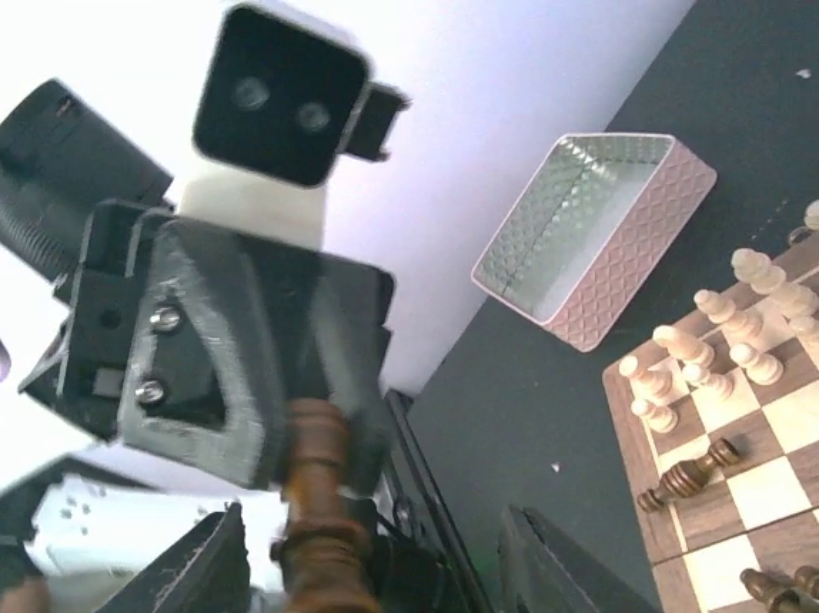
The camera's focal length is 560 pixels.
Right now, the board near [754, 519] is 26.2 cm from the gripper tips.
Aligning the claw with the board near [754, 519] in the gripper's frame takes 18.8 cm right and 12.2 cm down.
